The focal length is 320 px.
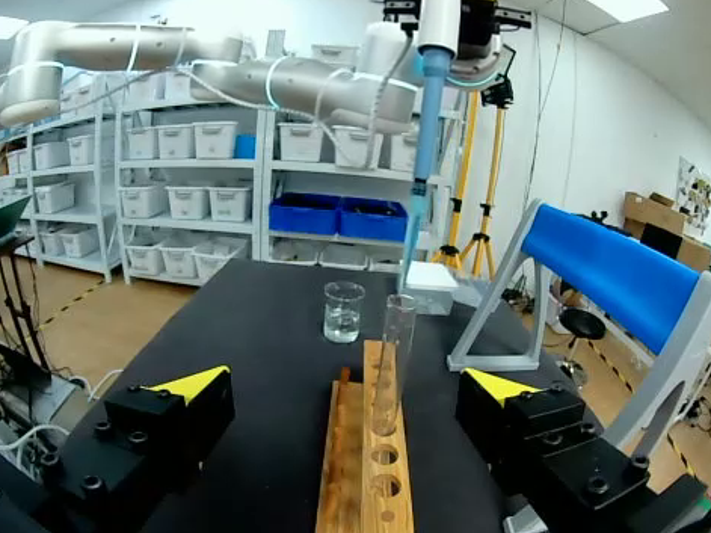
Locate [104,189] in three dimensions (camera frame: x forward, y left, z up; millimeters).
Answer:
(2211, 2313, 705)

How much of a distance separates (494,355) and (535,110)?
2.508 metres

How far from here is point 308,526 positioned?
0.213 metres

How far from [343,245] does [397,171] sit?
0.724 m

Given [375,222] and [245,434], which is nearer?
[245,434]

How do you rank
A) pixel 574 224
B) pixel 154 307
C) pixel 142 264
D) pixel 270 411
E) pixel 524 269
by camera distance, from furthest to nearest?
pixel 524 269 → pixel 142 264 → pixel 154 307 → pixel 270 411 → pixel 574 224

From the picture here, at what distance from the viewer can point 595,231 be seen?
0.252m

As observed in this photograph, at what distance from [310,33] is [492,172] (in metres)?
1.706

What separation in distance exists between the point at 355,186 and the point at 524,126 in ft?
4.940

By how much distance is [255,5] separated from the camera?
1.827 m

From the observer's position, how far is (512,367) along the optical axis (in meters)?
0.455

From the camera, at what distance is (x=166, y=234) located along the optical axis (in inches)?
87.49

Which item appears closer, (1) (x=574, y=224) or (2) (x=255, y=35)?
(1) (x=574, y=224)

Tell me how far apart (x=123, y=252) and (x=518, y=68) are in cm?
349.6

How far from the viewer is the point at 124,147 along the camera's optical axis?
1.919m

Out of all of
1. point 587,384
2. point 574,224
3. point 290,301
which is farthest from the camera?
point 587,384

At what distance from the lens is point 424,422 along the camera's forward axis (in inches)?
14.01

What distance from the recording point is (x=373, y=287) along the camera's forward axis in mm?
723

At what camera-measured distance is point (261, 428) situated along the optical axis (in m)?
0.321

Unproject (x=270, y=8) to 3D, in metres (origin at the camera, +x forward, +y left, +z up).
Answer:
(1.847, 0.658, 2.050)

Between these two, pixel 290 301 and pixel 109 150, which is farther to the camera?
pixel 109 150

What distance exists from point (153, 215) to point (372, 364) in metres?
2.260

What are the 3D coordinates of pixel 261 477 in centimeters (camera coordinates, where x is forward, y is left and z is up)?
(25.7, 9.2, -21.2)
